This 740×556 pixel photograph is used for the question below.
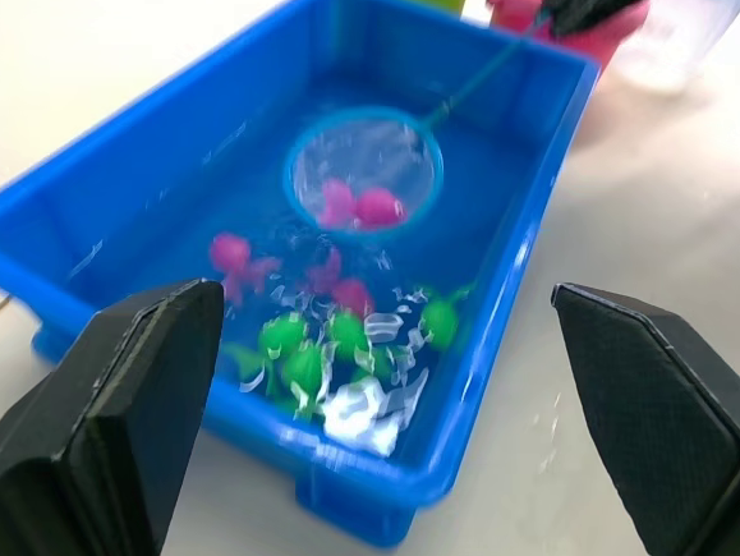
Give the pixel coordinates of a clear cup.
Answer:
[676,31]

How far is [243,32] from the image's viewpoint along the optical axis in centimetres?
27.2

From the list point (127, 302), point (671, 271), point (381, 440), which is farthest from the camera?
point (671, 271)

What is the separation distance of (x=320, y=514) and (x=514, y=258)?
0.125 meters

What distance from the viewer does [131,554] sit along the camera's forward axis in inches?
2.62

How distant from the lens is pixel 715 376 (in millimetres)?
64

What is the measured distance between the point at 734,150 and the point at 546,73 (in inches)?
8.90

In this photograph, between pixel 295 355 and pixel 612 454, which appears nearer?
pixel 612 454

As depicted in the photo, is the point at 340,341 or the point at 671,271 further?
the point at 671,271

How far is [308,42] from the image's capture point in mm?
333

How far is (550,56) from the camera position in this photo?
0.302 meters

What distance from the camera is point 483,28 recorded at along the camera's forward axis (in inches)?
12.07

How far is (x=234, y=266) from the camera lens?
0.801ft

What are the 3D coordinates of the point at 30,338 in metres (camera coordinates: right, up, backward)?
(-0.150, -0.026, -0.221)

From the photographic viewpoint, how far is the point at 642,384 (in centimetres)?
7.2

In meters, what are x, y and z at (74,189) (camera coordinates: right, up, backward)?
(-0.123, 0.037, -0.208)

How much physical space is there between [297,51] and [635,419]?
31.3 cm

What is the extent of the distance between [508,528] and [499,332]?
0.084m
